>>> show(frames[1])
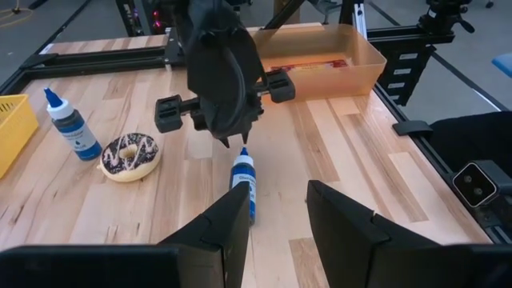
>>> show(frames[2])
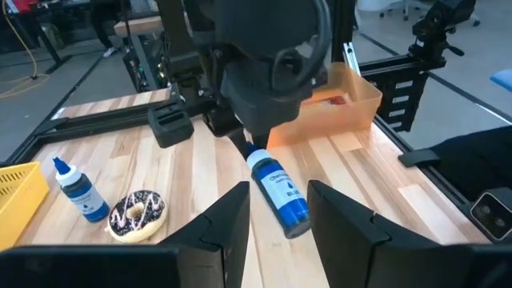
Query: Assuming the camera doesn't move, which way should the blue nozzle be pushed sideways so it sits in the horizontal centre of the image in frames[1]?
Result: Right.
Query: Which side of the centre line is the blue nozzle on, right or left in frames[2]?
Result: Left.
